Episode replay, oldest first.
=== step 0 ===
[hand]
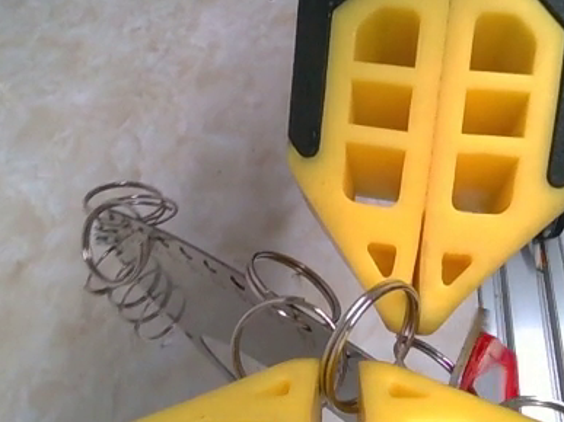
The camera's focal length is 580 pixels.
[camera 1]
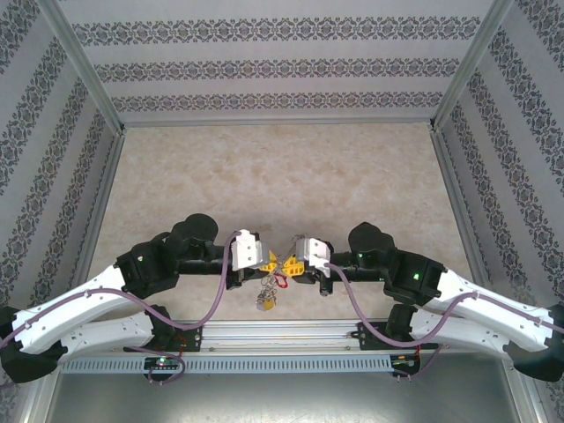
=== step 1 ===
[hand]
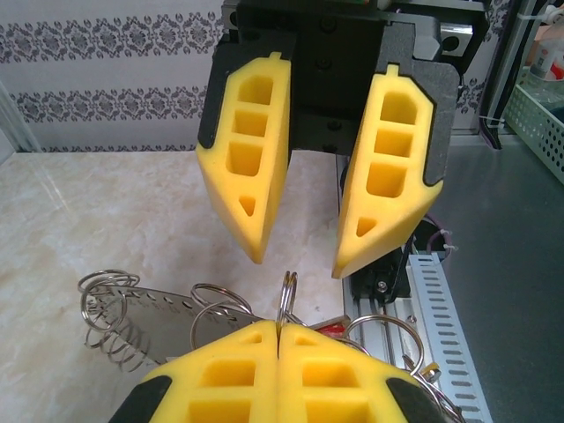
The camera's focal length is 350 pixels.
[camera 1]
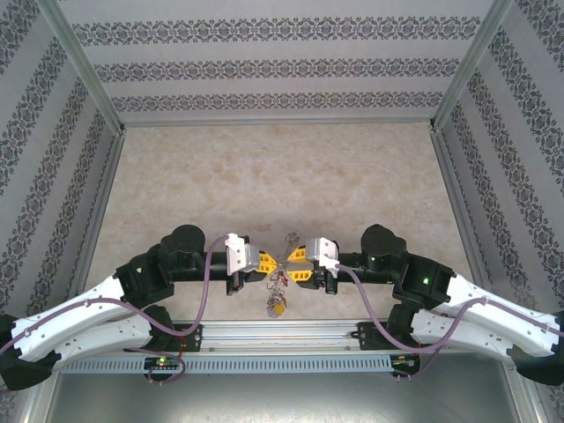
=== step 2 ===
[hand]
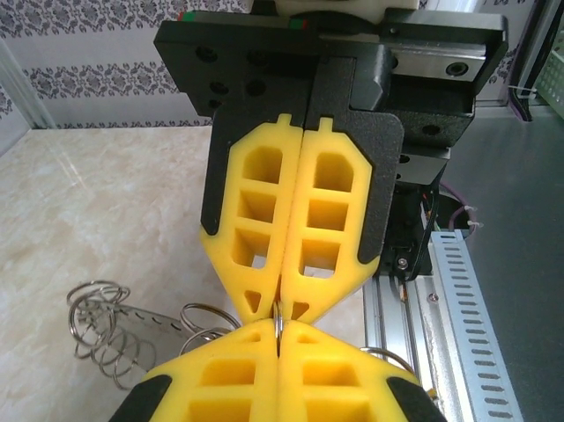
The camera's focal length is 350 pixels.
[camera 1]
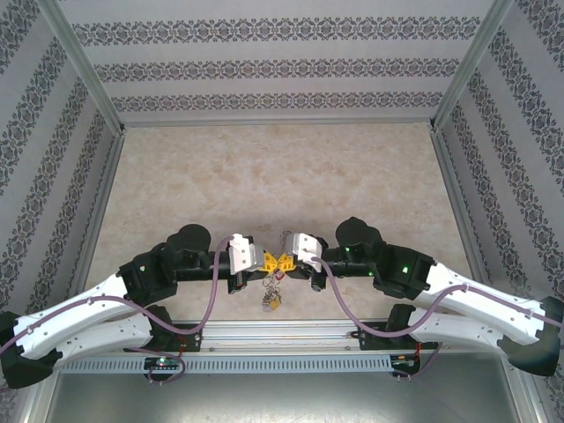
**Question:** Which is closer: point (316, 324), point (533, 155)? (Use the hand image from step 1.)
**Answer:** Point (316, 324)

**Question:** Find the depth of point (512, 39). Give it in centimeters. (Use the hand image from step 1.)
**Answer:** 56.6 cm

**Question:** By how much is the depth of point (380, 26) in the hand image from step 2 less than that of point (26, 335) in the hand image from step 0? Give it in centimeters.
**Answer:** 33.9 cm

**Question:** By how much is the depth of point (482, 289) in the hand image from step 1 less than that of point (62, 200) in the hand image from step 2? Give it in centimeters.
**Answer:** 15.4 cm

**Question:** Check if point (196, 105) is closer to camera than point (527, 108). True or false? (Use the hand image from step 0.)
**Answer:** False

